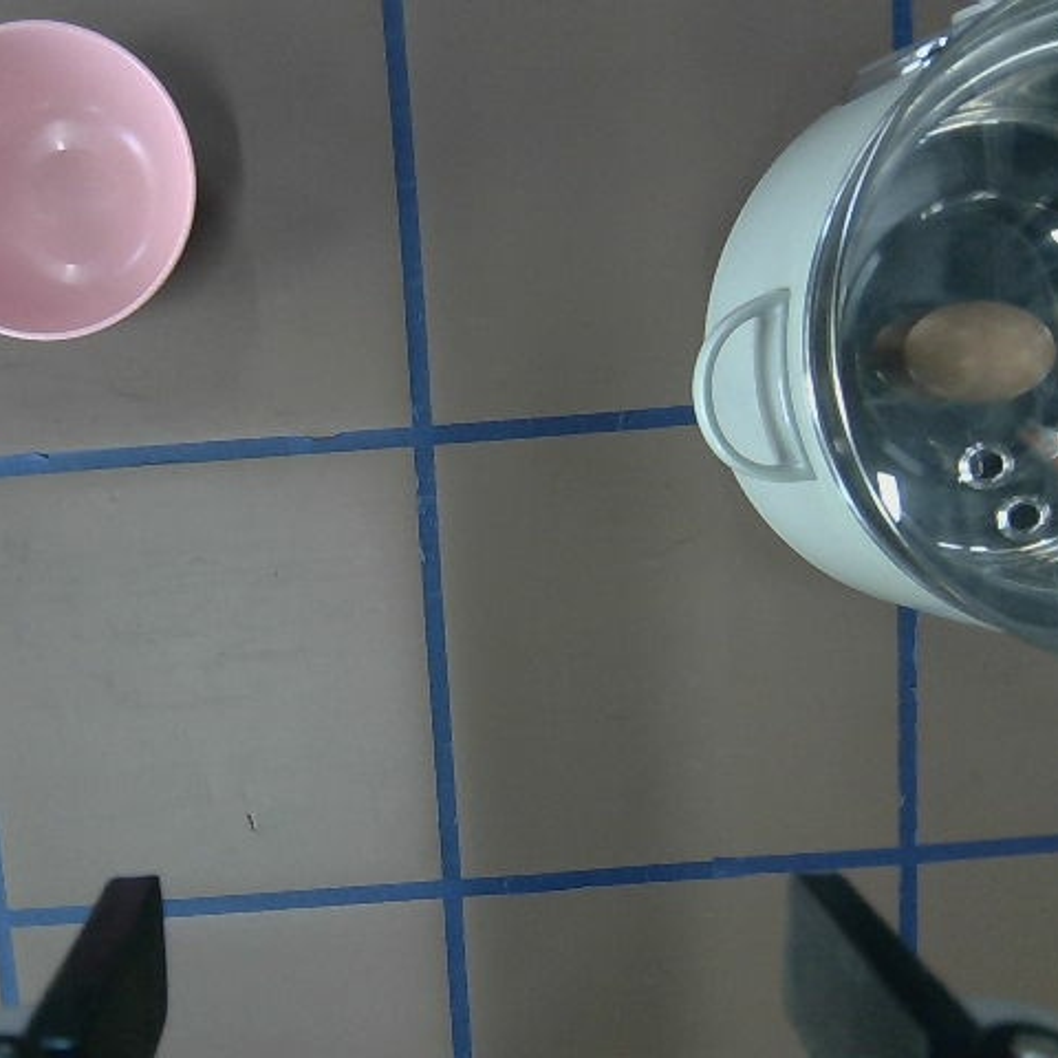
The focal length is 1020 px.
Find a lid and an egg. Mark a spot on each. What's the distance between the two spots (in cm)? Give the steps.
Lid: at (948, 285), depth ≈ 45.8 cm
Egg: at (973, 351), depth ≈ 43.4 cm
Difference across the image ≈ 3.4 cm
Depth difference = 45.8 - 43.4 = 2.4 cm
Total distance = √(difference across the image² + depth difference²) = √(3.4² + 2.4²) = 4.2 cm
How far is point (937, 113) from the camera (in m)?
0.370
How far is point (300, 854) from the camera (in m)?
0.535
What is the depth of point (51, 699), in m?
0.525
